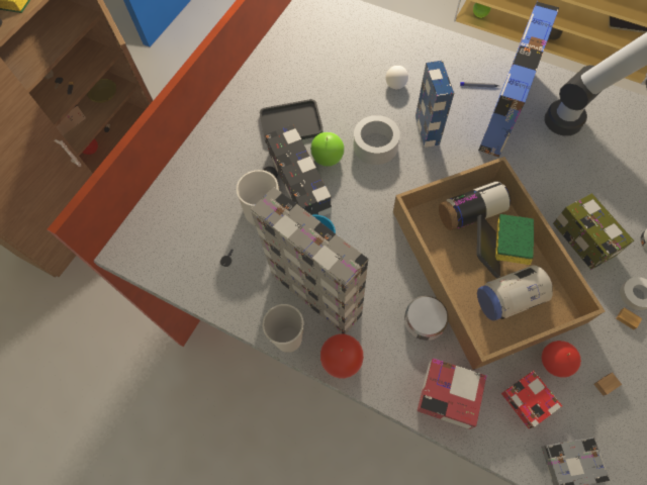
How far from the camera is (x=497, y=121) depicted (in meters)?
1.125

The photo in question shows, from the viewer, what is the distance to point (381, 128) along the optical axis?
4.081ft

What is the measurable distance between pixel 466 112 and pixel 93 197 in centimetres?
88.3

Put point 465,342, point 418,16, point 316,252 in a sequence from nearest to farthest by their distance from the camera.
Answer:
point 316,252 → point 465,342 → point 418,16

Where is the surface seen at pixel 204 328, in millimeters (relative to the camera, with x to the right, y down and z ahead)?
(-419, 305, 1831)

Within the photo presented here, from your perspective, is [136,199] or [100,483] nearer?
[136,199]

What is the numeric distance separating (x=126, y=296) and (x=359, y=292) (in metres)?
0.710

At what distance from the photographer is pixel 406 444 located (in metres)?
1.647

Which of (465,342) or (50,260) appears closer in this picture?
(465,342)

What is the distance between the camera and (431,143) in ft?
4.045

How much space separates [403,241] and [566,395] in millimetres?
437

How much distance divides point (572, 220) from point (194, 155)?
864 millimetres

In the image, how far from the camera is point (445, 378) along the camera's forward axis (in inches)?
37.79

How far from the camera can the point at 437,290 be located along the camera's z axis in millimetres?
1057

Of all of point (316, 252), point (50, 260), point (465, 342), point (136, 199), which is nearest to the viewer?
point (316, 252)

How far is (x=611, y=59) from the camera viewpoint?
1.044m

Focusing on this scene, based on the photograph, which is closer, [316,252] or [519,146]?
[316,252]

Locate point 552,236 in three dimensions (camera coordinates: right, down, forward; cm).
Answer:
(46.4, -1.1, 105.1)

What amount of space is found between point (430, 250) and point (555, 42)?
171.7 cm

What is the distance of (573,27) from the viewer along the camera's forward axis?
7.187 feet

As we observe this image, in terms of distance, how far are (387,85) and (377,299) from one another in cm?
57.8

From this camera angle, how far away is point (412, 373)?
3.333 ft

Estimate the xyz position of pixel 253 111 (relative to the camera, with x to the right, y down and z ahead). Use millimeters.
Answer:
(-177, -330, 1305)
